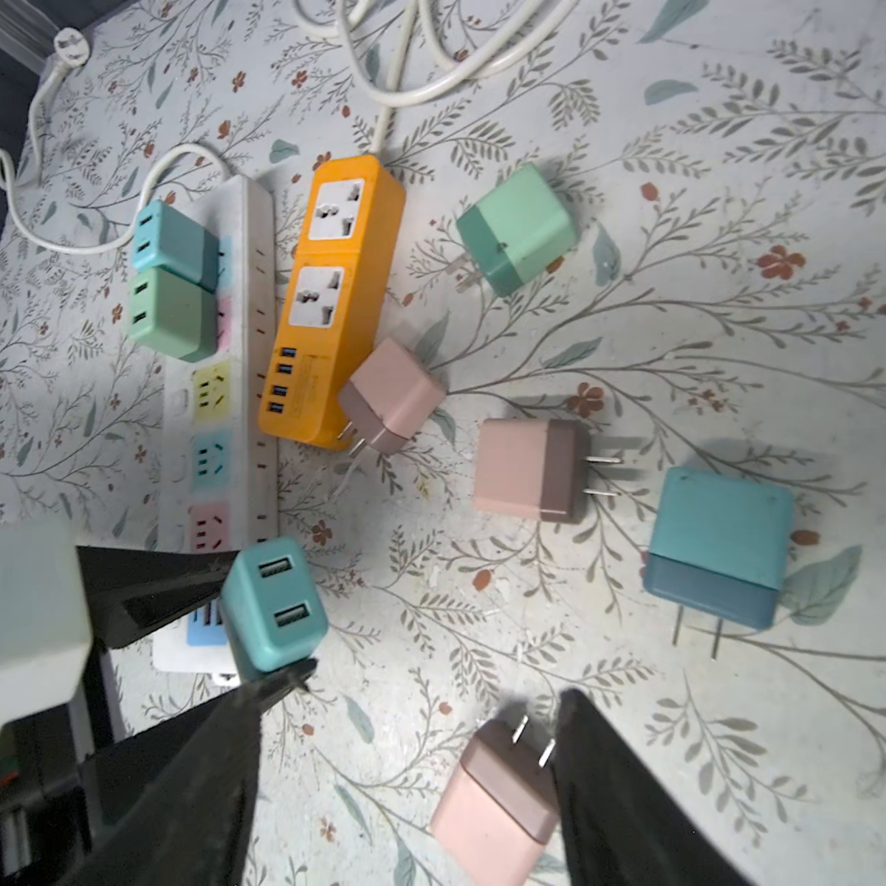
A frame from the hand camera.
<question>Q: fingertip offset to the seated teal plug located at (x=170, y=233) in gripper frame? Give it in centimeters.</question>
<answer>Head 15.0 centimetres to the left, 5.4 centimetres up and 26.2 centimetres forward.</answer>
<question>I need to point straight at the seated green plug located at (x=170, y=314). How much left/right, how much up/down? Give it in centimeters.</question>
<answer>14.5 centimetres to the left and 1.5 centimetres up should do it.</answer>
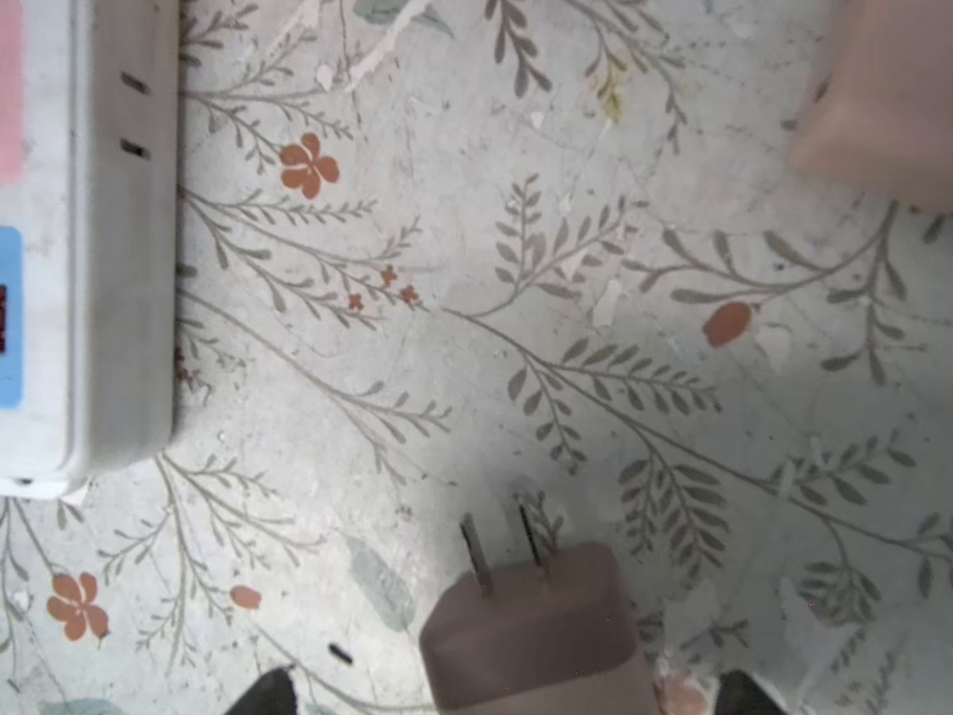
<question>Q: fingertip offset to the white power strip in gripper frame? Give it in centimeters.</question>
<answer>Head 8.5 centimetres to the left, 6.0 centimetres up and 5.7 centimetres forward.</answer>
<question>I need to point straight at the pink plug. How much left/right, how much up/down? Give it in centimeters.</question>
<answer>0.7 centimetres to the right and 1.3 centimetres down should do it.</answer>
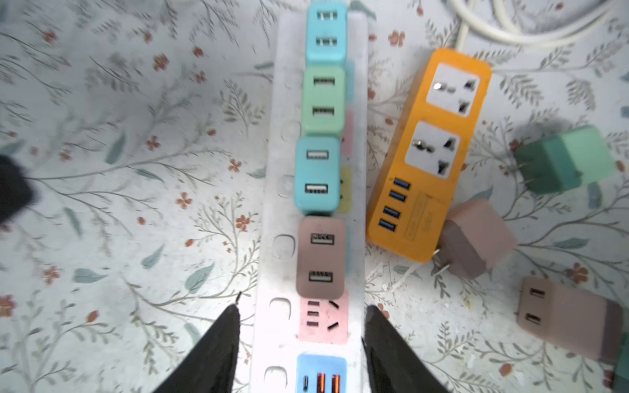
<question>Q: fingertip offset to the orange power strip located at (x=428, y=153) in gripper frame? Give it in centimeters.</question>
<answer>Head 9.4 centimetres to the right, 3.8 centimetres up and 10.1 centimetres forward.</answer>
